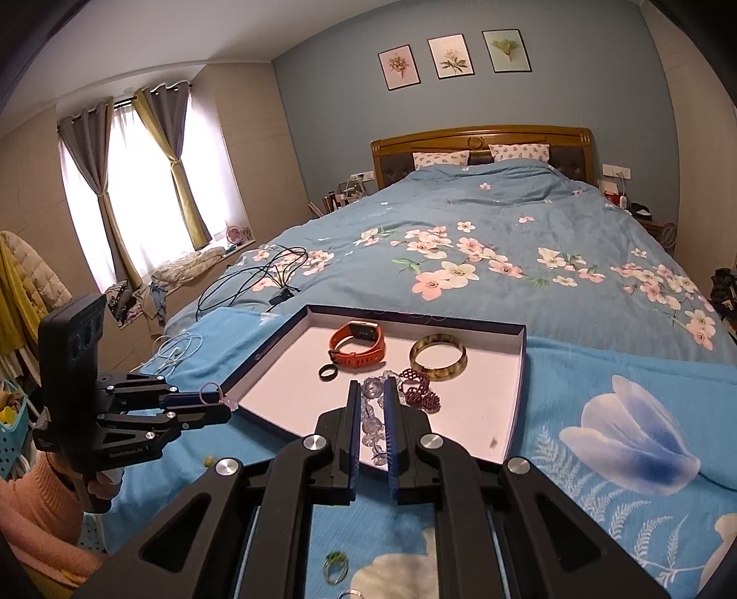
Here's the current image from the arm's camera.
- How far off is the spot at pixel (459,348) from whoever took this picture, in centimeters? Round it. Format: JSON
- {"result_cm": 30}
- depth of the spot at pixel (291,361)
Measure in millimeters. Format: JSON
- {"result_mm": 355}
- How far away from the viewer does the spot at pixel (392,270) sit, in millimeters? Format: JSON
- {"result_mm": 613}
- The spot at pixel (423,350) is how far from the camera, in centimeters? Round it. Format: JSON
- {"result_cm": 32}
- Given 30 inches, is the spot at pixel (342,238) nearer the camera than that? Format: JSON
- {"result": false}
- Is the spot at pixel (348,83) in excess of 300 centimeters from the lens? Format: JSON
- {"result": false}
